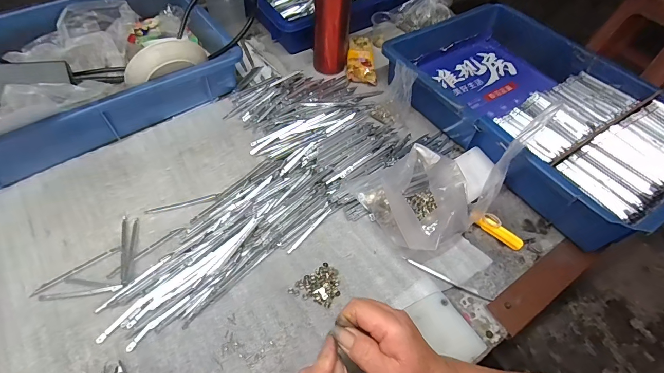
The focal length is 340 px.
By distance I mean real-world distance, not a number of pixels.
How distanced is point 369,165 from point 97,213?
354mm

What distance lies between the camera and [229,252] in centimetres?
39.7

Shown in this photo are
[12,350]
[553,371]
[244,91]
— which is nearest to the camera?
[12,350]

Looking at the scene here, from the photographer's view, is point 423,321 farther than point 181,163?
No

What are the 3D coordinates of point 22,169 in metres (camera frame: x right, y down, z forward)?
(-0.409, -0.022, 0.450)

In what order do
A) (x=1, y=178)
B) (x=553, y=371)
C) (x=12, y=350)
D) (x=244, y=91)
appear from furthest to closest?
(x=553, y=371) > (x=244, y=91) > (x=1, y=178) > (x=12, y=350)

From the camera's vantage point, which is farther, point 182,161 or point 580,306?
point 580,306

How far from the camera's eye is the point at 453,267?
408mm

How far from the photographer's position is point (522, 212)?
0.461 metres

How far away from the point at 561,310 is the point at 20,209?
1.254 meters

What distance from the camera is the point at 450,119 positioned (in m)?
0.520

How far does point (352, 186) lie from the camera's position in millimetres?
449

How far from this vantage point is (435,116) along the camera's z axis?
547 mm

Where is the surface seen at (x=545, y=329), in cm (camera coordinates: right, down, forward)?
(60.6, 40.5, 96.7)

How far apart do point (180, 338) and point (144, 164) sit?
0.818 feet

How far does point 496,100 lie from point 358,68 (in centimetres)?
24.4

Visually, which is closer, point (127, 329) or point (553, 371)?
point (127, 329)

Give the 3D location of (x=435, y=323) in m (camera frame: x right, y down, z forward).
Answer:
(0.112, 0.148, 0.368)

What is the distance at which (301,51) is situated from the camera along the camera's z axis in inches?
25.19

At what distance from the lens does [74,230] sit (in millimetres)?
417

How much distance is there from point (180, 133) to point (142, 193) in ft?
0.373

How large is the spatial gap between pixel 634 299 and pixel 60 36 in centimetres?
148.2

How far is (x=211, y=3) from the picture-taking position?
24.12 inches
